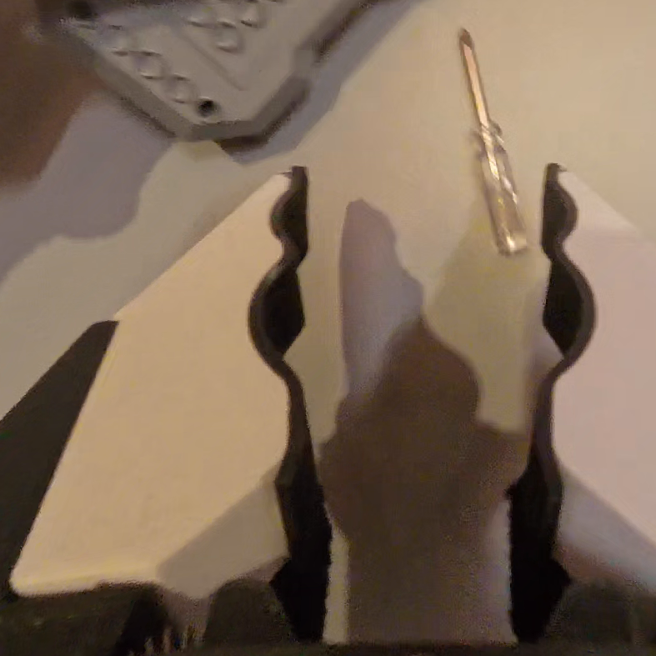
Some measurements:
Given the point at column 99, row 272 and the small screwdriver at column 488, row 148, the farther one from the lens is the point at column 99, row 272.
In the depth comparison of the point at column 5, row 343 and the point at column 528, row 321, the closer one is the point at column 528, row 321.
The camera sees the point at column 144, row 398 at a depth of 8.5 cm.
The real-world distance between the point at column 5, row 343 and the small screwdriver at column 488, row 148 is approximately 16.6 cm.
